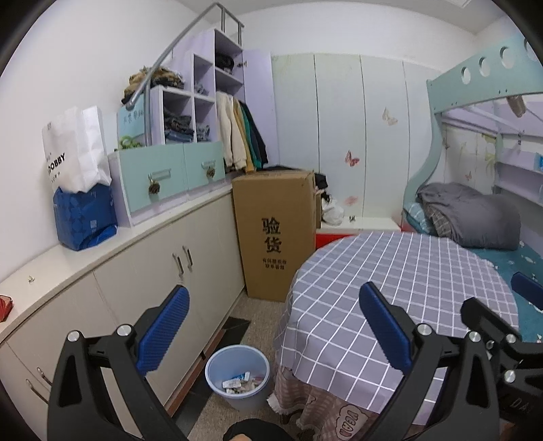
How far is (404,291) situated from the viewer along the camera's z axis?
13.82 inches

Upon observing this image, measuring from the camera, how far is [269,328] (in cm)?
115.5

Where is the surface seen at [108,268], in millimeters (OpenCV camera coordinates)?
(-482, 123, 461)

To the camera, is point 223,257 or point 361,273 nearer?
point 361,273

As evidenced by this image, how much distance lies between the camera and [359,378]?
0.659ft

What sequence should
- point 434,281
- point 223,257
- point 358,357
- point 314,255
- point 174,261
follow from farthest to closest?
1. point 223,257
2. point 174,261
3. point 314,255
4. point 434,281
5. point 358,357

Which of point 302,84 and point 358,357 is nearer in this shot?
point 358,357

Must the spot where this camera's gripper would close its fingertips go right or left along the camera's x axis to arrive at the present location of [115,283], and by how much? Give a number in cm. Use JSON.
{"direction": "left", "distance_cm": 47.8}

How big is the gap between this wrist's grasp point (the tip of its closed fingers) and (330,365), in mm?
204

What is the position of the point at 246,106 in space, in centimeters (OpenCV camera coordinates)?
(-21.2, -95.2, 144.9)

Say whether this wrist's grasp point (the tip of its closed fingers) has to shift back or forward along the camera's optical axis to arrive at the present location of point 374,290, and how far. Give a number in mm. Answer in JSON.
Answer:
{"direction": "back", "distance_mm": 35}

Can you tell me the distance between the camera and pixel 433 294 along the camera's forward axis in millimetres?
316

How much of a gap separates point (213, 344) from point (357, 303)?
38.81 inches

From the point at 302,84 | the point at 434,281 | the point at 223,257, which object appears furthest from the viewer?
the point at 302,84

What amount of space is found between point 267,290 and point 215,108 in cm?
125.2

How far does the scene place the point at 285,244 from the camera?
3.993 ft

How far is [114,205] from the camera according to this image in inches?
25.55

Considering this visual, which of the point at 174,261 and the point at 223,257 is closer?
the point at 174,261

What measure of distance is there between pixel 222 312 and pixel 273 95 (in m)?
1.675

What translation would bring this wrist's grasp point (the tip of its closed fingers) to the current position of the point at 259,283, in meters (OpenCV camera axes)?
(-0.095, 0.349, 1.242)

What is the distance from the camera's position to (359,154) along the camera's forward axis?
1559mm

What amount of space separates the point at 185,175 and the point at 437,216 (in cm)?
152.5

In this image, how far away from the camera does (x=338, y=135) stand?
5.078 ft

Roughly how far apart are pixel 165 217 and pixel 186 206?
163mm

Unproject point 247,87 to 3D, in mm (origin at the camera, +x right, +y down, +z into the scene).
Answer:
(-223, -1197, 1486)

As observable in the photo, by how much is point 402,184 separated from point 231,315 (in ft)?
5.618

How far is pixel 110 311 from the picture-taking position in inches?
17.61
